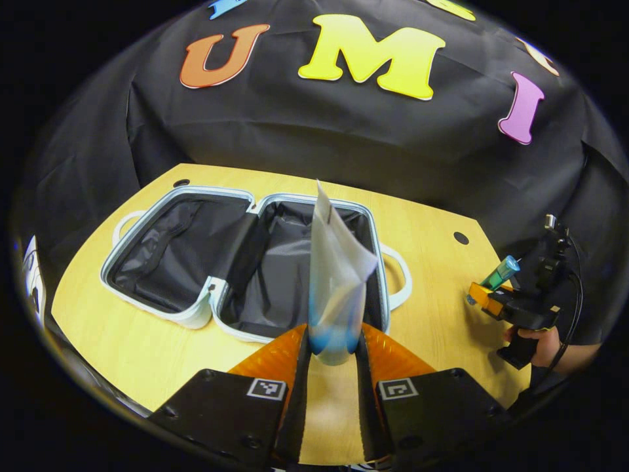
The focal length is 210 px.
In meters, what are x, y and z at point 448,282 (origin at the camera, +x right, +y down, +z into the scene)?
(0.279, 0.112, 0.361)

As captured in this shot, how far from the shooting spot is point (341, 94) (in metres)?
0.39

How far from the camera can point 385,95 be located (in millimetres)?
371

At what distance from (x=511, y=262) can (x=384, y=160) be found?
423 mm

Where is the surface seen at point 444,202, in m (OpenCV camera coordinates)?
(0.408, -0.122, 0.557)

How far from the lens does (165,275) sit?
0.26 m

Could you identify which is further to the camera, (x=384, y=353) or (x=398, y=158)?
(x=398, y=158)

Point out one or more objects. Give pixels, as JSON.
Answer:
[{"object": "light wooden table", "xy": [116, 341]}, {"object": "white-and-blue soft sachet", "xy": [337, 289]}]

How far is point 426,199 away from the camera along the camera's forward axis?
0.56 metres

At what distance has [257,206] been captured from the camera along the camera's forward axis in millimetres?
369

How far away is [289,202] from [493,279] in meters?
0.42

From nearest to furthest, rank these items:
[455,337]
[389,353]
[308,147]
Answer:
[389,353] → [455,337] → [308,147]

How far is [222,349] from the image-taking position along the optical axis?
0.23 m

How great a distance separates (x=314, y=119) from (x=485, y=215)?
0.66 metres

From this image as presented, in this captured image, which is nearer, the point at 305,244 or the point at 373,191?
the point at 305,244

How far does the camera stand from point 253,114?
0.46m

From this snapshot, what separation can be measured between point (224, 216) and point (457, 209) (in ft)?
2.19

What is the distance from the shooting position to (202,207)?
0.39 m
